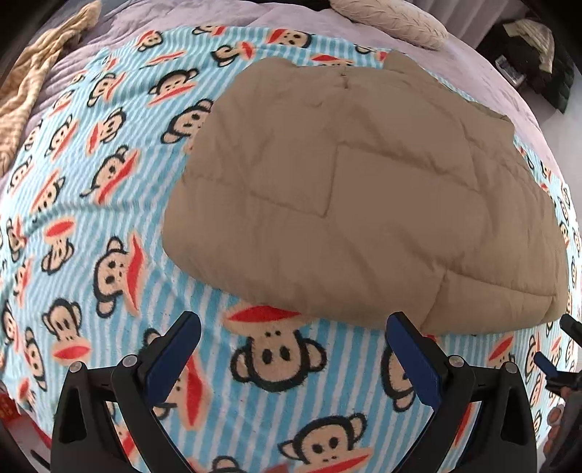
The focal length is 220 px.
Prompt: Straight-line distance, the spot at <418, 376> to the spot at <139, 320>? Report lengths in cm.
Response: I get 19.4 cm.

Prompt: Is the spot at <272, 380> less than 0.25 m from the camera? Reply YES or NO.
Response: YES

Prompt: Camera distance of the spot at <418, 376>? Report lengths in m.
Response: Estimated at 0.066 m.

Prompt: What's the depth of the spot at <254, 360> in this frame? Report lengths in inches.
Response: 6.0 in from the camera.

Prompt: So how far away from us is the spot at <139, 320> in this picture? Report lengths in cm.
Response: Looks like 14.9 cm.

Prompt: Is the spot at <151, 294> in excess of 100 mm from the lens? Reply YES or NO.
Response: YES

